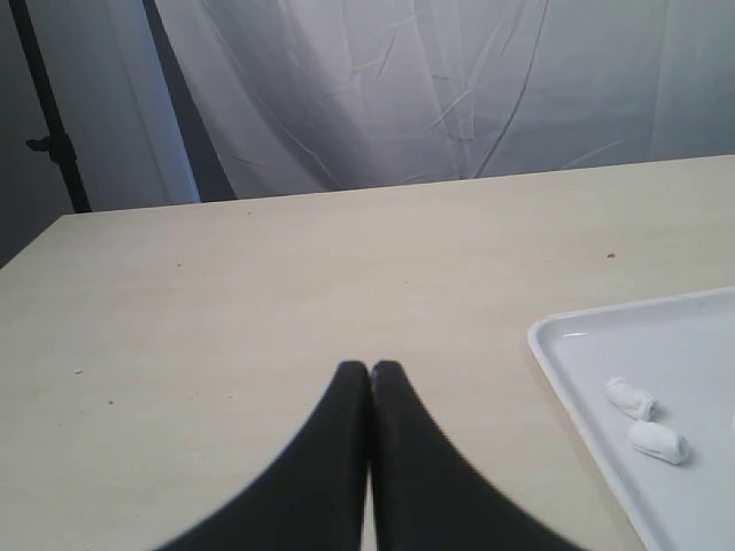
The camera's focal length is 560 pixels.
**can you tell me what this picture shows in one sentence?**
a mostly empty table with a shallow tray holding a couple of small pale objects on the right, a pale sheet hanging behind it, and dark gripper fingers in front.

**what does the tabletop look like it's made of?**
it looks like it's made of light wood.

**Is the spot at pixel (464, 341) less than 100 cm out from the lens? Return a boolean.**
true

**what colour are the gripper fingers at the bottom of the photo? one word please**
black

**Would the spot at pixel (338, 288) be farther from the viewpoint than the dark stand pole at (46, 109)? Return a boolean.**
false

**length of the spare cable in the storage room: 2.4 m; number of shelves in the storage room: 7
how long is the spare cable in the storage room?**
the spare cable is 2.4 m long.

**Identify whichever of the spot at pixel (525, 501) and the spot at pixel (56, 125) lies farther from the camera.**
spot at pixel (56, 125)

